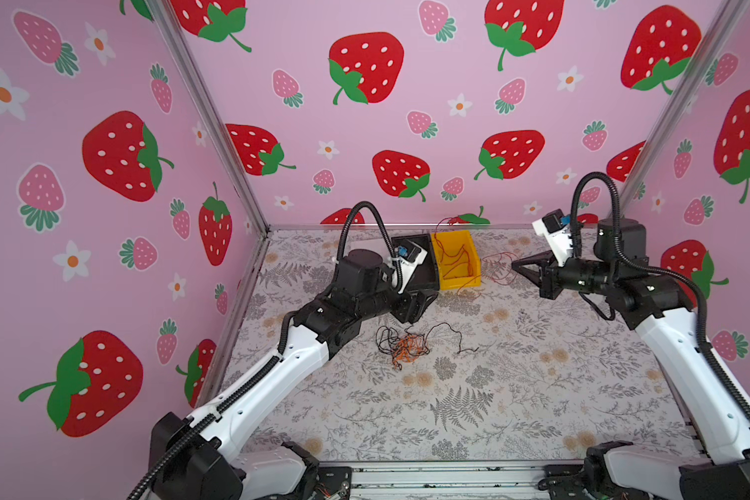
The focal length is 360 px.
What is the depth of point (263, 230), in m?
1.24
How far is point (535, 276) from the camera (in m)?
0.69
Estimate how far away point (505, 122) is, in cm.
98.8
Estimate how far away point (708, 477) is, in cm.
41.8
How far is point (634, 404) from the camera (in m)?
0.87
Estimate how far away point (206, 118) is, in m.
0.93
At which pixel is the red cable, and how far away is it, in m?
(451, 256), 1.144 m
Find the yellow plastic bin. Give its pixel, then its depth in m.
(458, 263), 1.102 m
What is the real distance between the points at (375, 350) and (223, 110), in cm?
74.9
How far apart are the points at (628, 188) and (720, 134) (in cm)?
32.6
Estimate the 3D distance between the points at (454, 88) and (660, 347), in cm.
74.5
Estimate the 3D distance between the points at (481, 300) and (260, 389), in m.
0.71
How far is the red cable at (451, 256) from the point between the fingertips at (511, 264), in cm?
43.8
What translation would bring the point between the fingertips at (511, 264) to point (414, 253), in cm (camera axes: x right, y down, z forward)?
-19.0, -2.0, -7.6
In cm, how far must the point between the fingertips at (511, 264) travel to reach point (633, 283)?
23.2
